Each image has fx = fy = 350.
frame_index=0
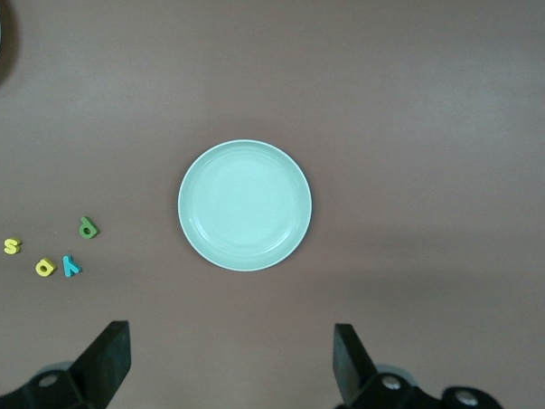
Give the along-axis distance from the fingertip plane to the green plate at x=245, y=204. I'd say 14.8 inches.
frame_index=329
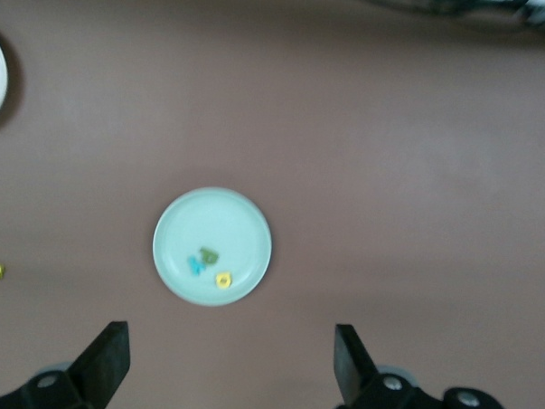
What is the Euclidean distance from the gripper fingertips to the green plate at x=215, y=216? My estimate: 17.4 inches.
